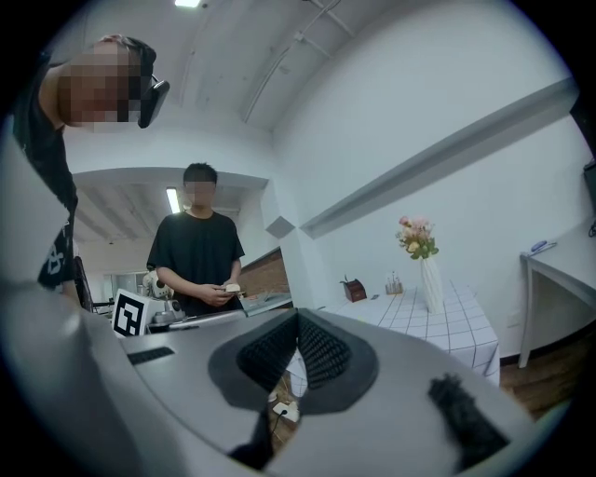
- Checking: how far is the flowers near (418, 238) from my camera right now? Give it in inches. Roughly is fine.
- around 16 in
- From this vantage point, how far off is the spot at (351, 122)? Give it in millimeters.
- around 888 mm
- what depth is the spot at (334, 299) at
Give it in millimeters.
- around 1301 mm
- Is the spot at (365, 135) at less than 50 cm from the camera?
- no
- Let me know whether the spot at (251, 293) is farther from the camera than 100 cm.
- yes
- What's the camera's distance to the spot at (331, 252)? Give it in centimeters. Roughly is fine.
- around 132 cm
